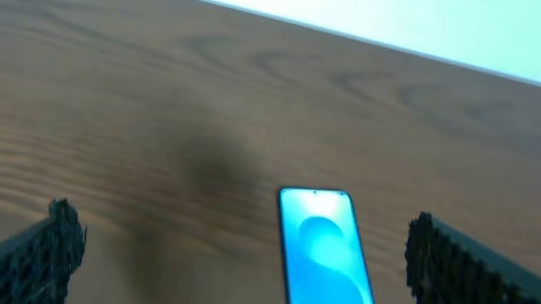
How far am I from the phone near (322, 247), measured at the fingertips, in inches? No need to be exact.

10 inches

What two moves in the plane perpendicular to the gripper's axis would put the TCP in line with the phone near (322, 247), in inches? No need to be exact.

3 inches to the right, 7 inches down

